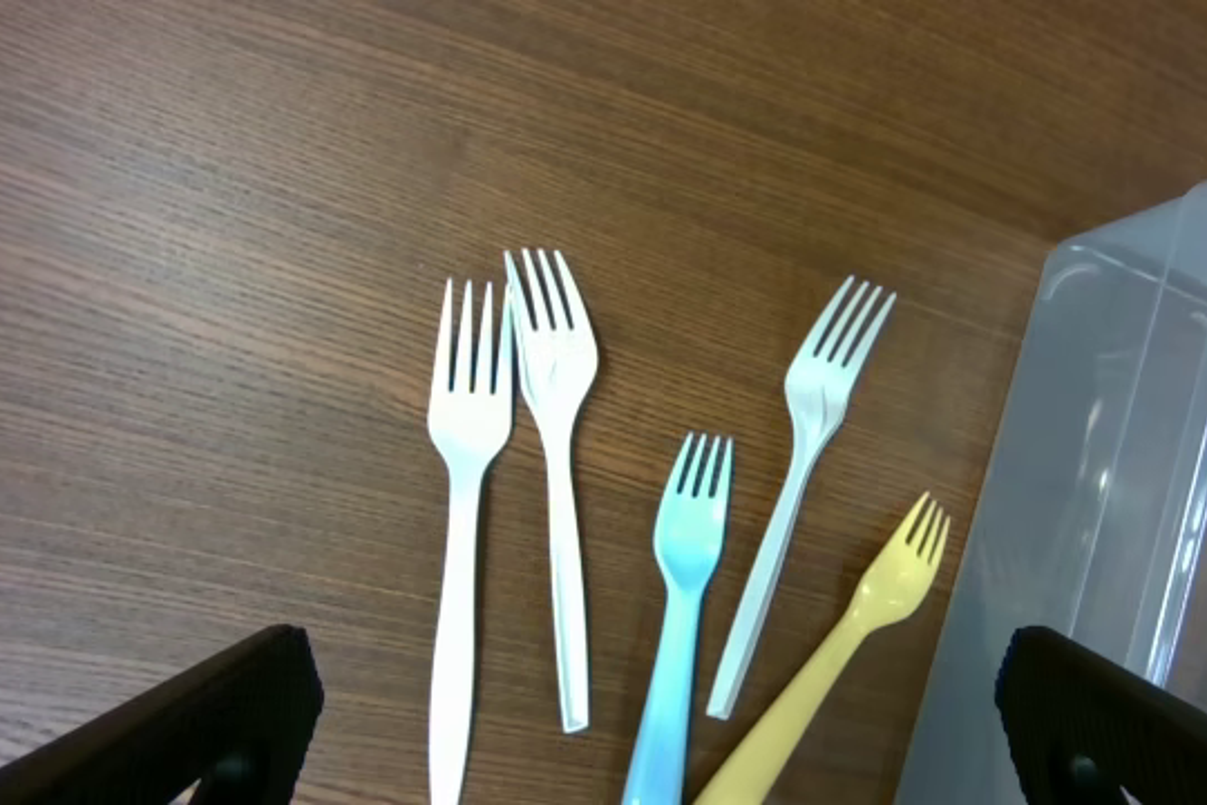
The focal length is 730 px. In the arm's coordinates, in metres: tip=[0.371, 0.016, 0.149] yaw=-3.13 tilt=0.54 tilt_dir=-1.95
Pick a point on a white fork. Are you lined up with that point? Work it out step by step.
White fork: pixel (472, 405)
Where the gripper would land: (557, 520)
Offset right in the image ≈ -0.030 m
Offset up in the image ≈ 0.038 m
Image right, in the arm's axes = (cos(yaw), sin(yaw)) = (cos(-3.13), sin(-3.13)) = (-1.000, -0.012)
Image up, in the arm's axes = (-sin(yaw), cos(yaw)) = (0.012, -1.000)
Move = offset right × image right + offset up × image up = -0.030 × (-1.000, -0.012) + 0.038 × (0.012, -1.000) = (0.030, -0.038) m
Target = tip + move = (0.371, 0.016) + (0.030, -0.038) = (0.401, -0.022) m
Distance to move = √(0.030² + (-0.038)²) = 0.048 m
Lined up (within 0.02 m)? 0.048 ≥ 0.02, so no
